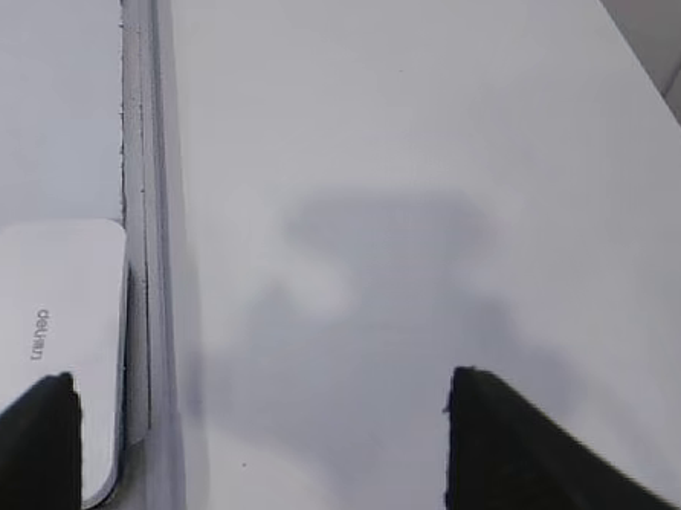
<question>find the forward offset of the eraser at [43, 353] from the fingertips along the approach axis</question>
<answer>0.159 metres</answer>
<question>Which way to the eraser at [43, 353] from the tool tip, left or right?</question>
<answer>Left</answer>
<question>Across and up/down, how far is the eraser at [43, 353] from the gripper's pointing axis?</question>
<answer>Left by 0.083 metres / down by 0.083 metres</answer>
